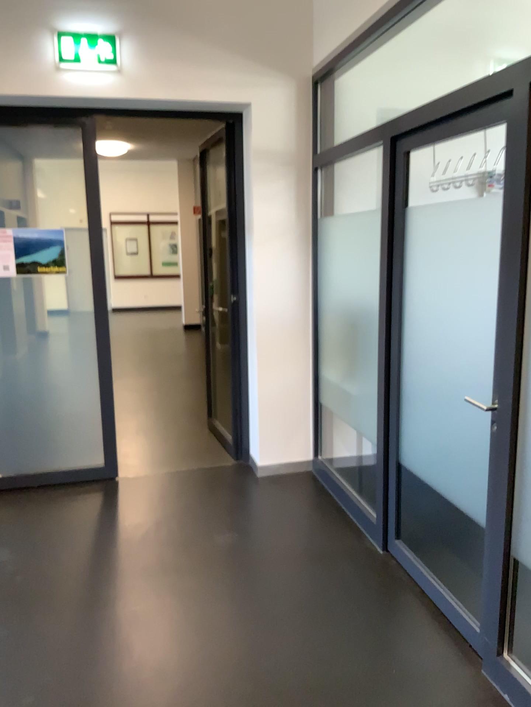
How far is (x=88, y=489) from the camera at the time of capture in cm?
392

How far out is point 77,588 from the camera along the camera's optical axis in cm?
279

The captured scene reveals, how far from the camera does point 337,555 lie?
10.0 feet

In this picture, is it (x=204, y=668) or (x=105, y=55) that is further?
(x=105, y=55)

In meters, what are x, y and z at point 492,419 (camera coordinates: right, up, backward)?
(0.79, -0.26, -2.06)

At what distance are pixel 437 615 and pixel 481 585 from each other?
45 cm

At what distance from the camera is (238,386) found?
434cm

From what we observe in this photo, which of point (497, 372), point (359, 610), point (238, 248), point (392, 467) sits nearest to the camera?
point (497, 372)

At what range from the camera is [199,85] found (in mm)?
3582

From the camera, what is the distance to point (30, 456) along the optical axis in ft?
13.1

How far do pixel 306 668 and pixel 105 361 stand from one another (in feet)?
7.77

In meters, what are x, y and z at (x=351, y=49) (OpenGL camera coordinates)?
(0.46, 1.57, -3.13)

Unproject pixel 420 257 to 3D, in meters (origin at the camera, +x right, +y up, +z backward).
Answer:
(0.71, 0.40, -2.69)

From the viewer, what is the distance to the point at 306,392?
4086 millimetres

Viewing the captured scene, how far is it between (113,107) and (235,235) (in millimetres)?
1121

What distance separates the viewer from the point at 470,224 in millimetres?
2244

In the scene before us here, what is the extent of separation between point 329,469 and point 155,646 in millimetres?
1768

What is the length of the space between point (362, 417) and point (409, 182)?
57.5 inches

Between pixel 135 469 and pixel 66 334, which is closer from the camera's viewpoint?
pixel 66 334

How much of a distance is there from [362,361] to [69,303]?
1.95 meters

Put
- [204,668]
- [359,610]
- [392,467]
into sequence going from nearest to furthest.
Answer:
[204,668], [359,610], [392,467]

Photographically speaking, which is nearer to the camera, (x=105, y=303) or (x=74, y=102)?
(x=74, y=102)

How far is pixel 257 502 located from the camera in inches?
145
